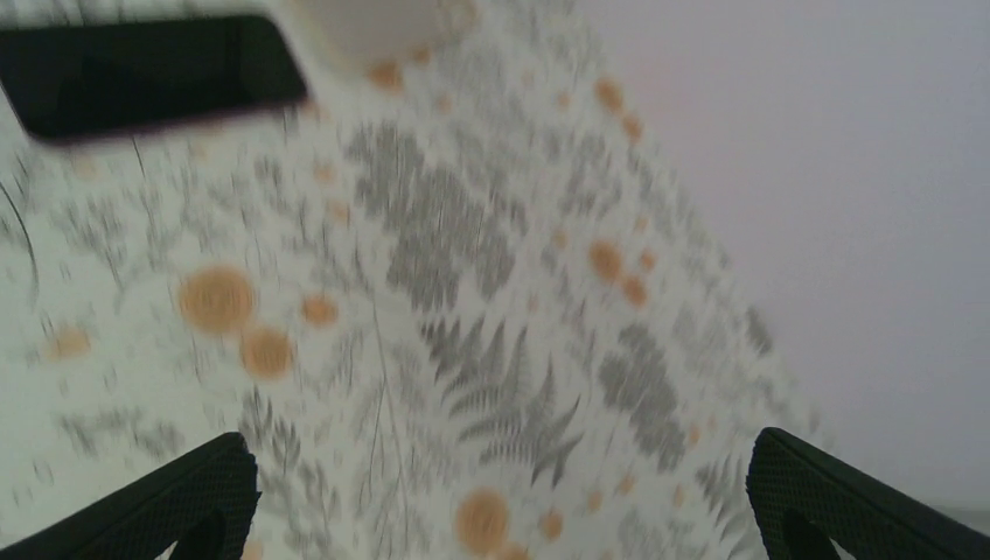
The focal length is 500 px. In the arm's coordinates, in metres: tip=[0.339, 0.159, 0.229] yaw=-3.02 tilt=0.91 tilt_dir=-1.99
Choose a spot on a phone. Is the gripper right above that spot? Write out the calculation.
Phone: pixel (129, 76)
Spot straight below the gripper: (290, 445)
Error right in the picture ≈ -0.111 m
Error up in the picture ≈ 0.198 m
Picture right, in the arm's axes = (cos(yaw), sin(yaw)) = (cos(-3.02), sin(-3.02)) = (-0.993, -0.121)
Picture up, in the arm's axes = (-sin(yaw), cos(yaw)) = (0.121, -0.993)
Move = error right × picture right + error up × picture up = -0.111 × (-0.993, -0.121) + 0.198 × (0.121, -0.993) = (0.134, -0.183) m
Goal = tip + move = (0.339, 0.159) + (0.134, -0.183) = (0.473, -0.024) m
Distance to move = √(0.134² + (-0.183)²) = 0.227 m
Lined up (within 0.02 m)? 0.227 ≥ 0.02, so no
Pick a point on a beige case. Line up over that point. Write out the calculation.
Beige case: pixel (365, 32)
Spot straight below the gripper: (290, 445)
Error right in the picture ≈ 0.018 m
Error up in the picture ≈ 0.294 m
Picture right, in the arm's axes = (cos(yaw), sin(yaw)) = (cos(-3.02), sin(-3.02)) = (-0.993, -0.121)
Picture up, in the arm's axes = (-sin(yaw), cos(yaw)) = (0.121, -0.993)
Move = error right × picture right + error up × picture up = 0.018 × (-0.993, -0.121) + 0.294 × (0.121, -0.993) = (0.018, -0.294) m
Goal = tip + move = (0.339, 0.159) + (0.018, -0.294) = (0.357, -0.135) m
Distance to move = √(0.018² + (-0.294)²) = 0.295 m
Lined up before the move (within 0.02 m)? 0.295 ≥ 0.02, so no
